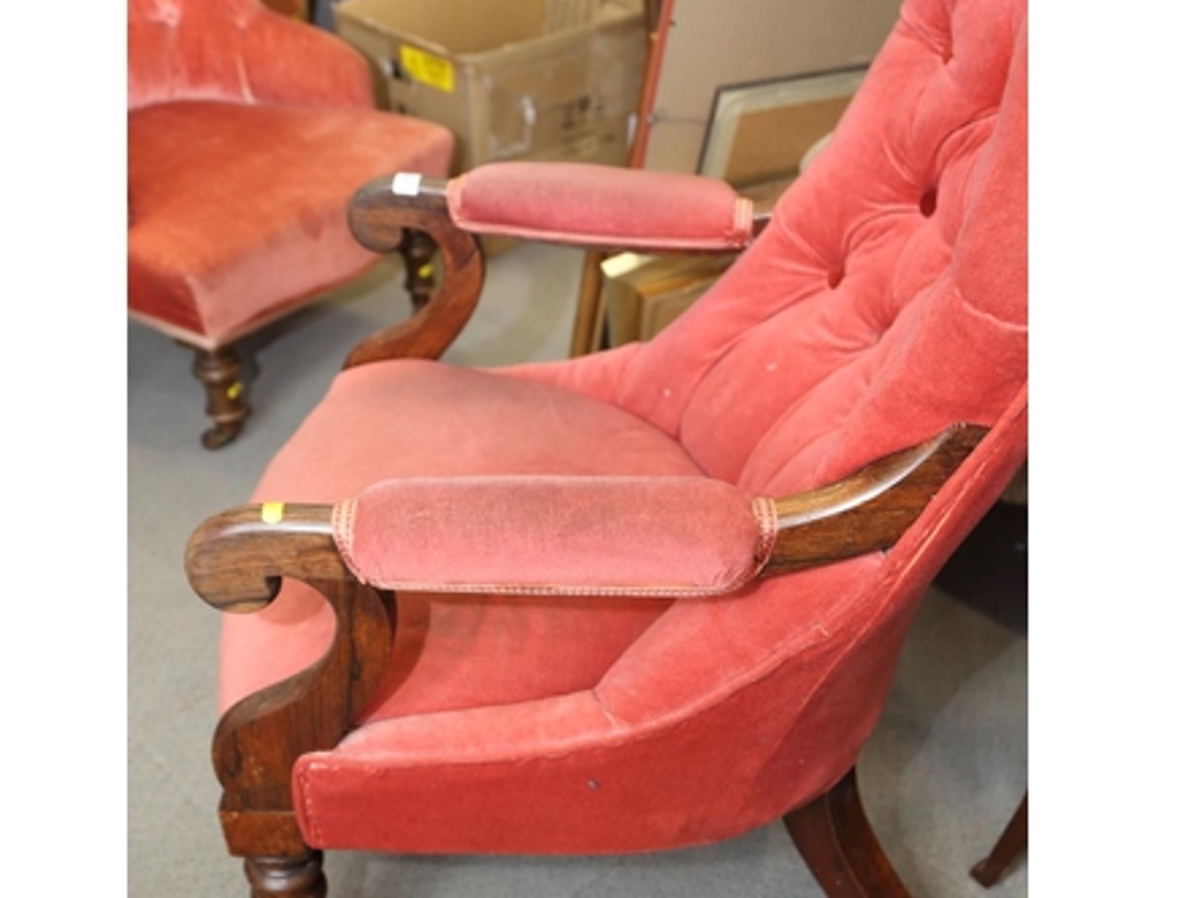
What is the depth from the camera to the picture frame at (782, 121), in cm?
205.7
